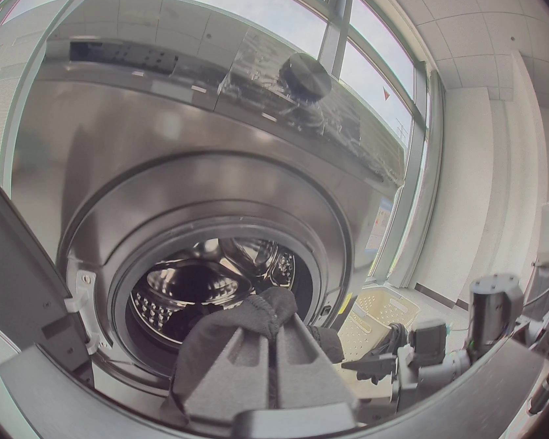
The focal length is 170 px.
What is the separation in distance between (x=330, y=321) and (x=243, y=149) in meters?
0.373

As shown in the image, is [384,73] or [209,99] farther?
[384,73]

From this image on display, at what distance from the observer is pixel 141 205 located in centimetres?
13.5

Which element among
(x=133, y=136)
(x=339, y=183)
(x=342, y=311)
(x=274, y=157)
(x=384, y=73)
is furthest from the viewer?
(x=384, y=73)

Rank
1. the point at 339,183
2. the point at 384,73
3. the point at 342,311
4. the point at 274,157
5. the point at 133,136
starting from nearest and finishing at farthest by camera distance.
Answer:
the point at 133,136
the point at 274,157
the point at 339,183
the point at 342,311
the point at 384,73

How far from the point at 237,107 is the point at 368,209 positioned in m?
0.264

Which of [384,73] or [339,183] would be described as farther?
[384,73]

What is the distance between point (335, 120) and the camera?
0.601ft

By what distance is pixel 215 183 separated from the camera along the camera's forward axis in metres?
0.163

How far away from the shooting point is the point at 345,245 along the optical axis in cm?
28.4

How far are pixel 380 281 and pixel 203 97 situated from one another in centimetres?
220.2

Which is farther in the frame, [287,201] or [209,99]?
[287,201]

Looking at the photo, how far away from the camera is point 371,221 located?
30.2 centimetres

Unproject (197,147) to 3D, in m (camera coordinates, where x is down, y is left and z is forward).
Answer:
(-0.066, 0.071, 0.142)

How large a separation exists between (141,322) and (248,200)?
0.281 meters

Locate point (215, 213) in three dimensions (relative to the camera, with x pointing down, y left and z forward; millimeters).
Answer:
(-6, 62, 174)

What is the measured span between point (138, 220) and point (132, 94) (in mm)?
119

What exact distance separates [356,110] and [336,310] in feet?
1.213

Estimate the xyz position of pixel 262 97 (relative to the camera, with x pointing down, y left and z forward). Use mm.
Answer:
(-121, 11, 146)

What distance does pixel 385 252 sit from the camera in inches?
65.53

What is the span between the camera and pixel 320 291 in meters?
0.296

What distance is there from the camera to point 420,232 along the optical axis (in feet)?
5.210

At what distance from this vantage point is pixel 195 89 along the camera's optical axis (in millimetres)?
119
